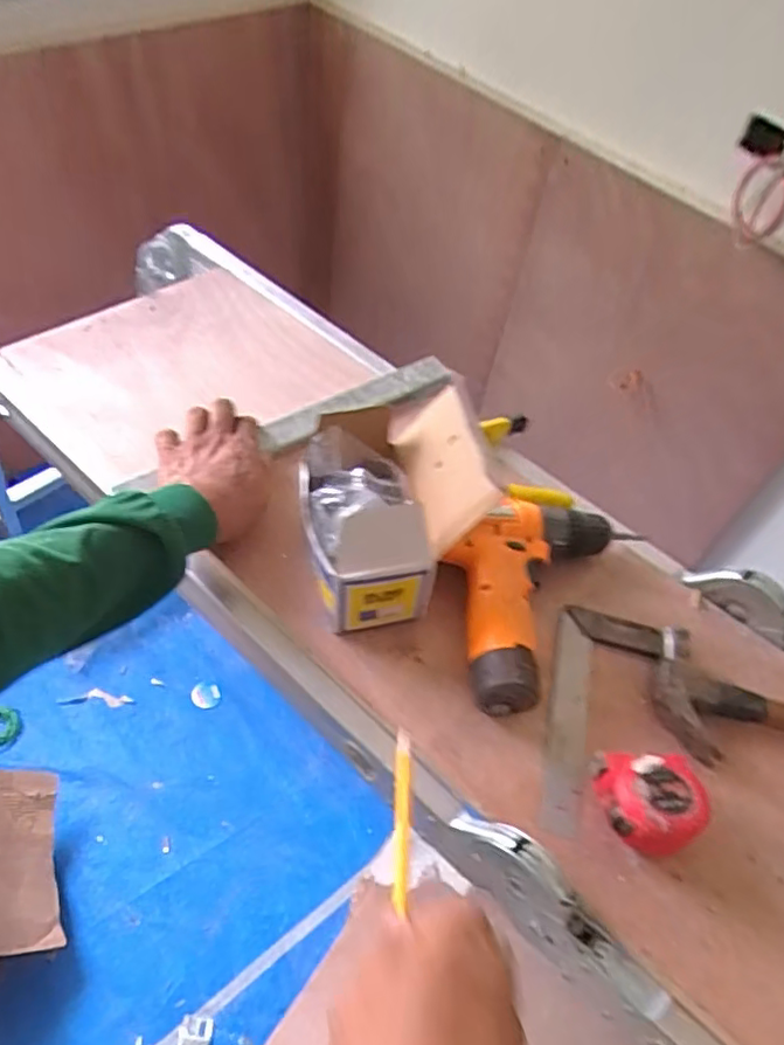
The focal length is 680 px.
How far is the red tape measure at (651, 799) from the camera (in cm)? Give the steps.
Edges: (597, 800), (710, 801)
Actual span ≈ 7.7 cm
Span in the image = √((710 - 597)² + (801 - 800)²) = 113 px
Depth = focal length × actual span / span in the image = 680 × 7.7 / 113 = 46.3 cm
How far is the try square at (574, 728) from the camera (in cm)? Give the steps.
Edges: (615, 617), (555, 834)
Actual span ≈ 17.3 cm
Span in the image = √((615 - 555)² + (834 - 617)²) = 225 px
Depth = focal length × actual span / span in the image = 680 × 17.3 / 225 = 52.3 cm
